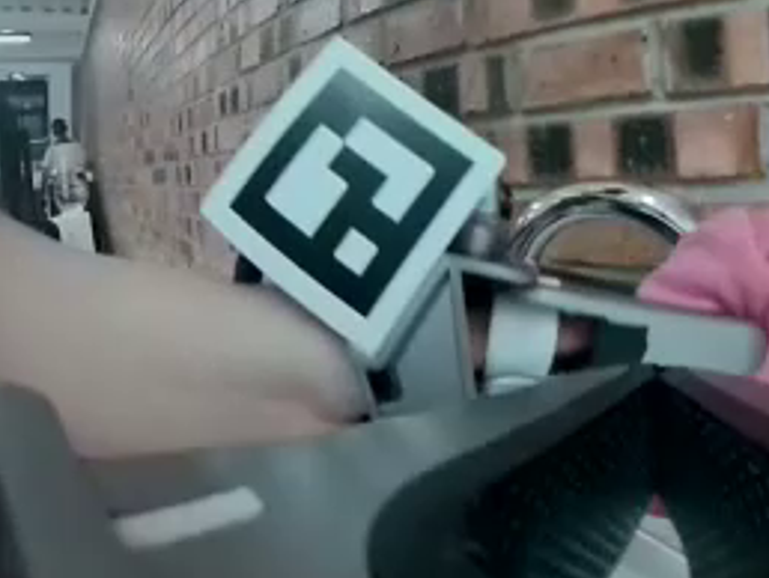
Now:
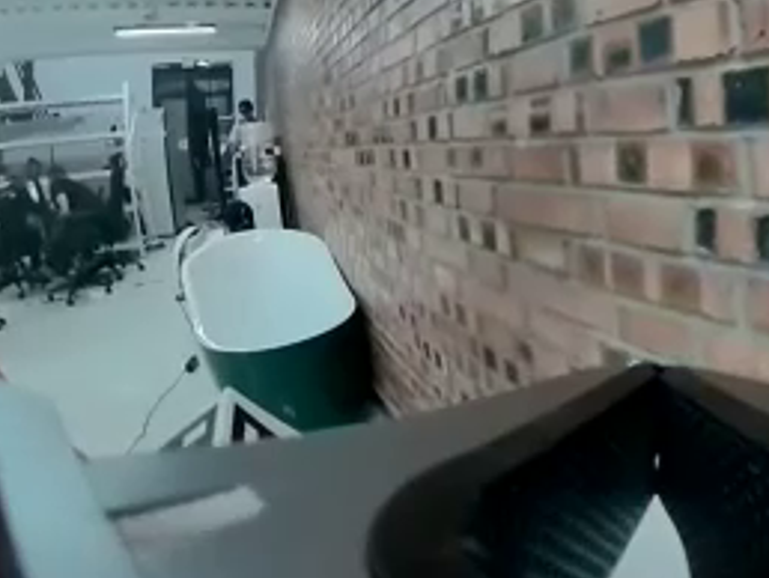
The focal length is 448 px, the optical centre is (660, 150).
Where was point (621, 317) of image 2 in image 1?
hidden
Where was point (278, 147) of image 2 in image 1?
[90, 171]
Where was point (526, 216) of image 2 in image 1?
hidden
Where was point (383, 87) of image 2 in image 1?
[171, 104]
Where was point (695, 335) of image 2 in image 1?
hidden
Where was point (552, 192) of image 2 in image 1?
hidden
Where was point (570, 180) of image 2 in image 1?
hidden
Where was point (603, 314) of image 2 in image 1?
hidden
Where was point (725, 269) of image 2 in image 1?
hidden
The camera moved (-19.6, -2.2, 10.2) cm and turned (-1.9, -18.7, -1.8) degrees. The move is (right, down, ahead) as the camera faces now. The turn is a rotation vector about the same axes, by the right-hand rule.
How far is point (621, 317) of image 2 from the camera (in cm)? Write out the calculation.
Match in image 1: hidden, so can't triangulate
Estimated depth ≈ 50.4 cm
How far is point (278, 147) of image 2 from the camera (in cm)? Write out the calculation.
Match in image 1: (90, 171)
Lens distortion: too large to triangulate
Estimated depth ≈ 328.8 cm
